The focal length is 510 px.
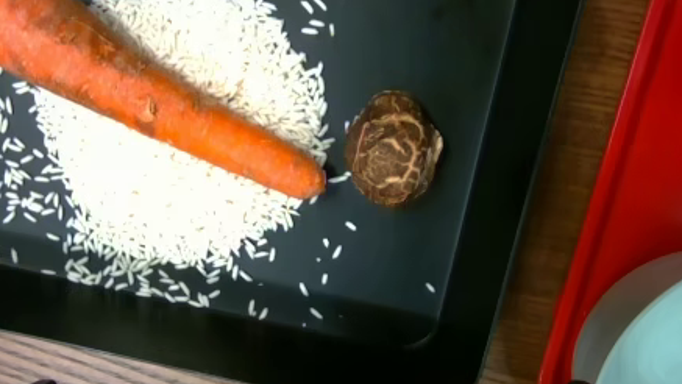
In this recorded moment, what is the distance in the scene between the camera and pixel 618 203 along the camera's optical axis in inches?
8.30

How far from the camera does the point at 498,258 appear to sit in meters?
0.184

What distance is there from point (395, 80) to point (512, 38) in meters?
0.047

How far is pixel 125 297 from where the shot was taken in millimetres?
222

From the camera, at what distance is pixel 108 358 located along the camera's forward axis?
23.0cm

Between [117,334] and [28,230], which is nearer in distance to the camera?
[117,334]

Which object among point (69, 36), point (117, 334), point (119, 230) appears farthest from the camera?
point (119, 230)

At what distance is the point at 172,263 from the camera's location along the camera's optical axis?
0.722ft

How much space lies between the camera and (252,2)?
0.204 m

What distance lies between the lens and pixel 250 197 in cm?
21.5

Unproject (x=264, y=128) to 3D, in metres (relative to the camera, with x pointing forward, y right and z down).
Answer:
(0.197, -0.030, -0.024)

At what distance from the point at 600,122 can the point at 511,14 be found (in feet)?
0.185

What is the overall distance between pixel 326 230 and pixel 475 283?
64 mm

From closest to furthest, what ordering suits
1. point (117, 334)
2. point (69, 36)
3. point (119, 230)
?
point (69, 36) < point (117, 334) < point (119, 230)

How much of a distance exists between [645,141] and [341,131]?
0.121 metres

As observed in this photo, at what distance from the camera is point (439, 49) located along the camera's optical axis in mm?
206

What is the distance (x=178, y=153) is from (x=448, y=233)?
0.391 ft

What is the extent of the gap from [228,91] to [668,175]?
0.180 meters

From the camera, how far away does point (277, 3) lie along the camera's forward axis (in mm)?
204

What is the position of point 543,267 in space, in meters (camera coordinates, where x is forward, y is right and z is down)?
(0.218, 0.086, 0.033)

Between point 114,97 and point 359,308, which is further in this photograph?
point 359,308

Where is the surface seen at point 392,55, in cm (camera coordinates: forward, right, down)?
(20.6, 2.0, -5.4)

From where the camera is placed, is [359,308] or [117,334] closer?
[117,334]
